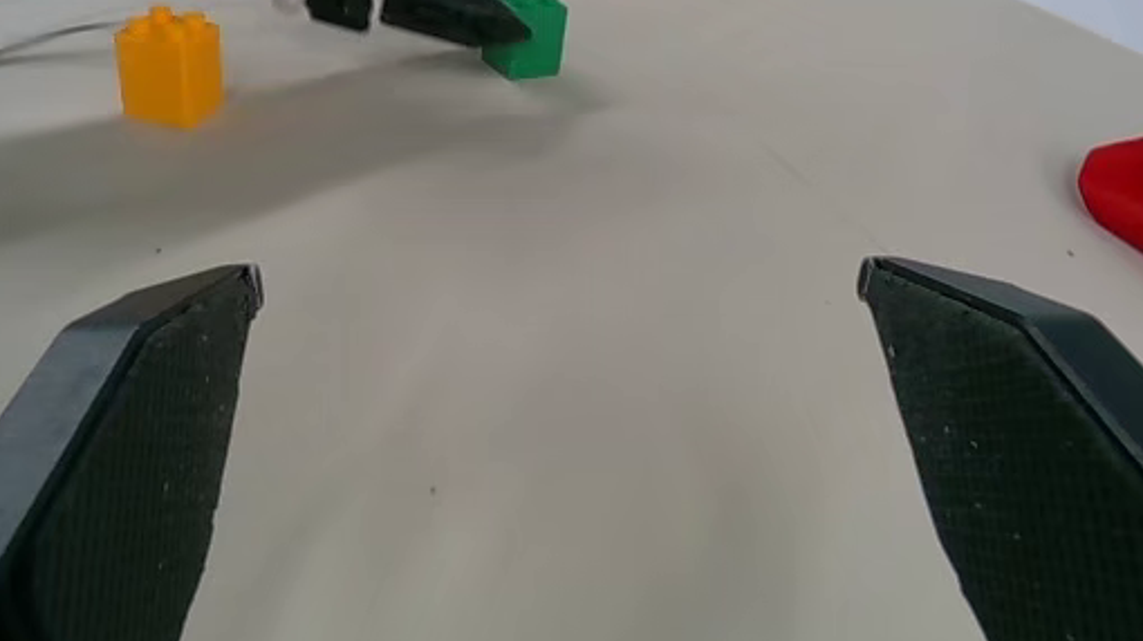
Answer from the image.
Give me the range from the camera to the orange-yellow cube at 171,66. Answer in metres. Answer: Around 0.355 m.
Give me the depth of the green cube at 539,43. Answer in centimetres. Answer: Around 45.0 cm.
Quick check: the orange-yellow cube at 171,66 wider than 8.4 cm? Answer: Nope.
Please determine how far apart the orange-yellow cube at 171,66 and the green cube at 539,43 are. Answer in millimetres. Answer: Around 179 mm.
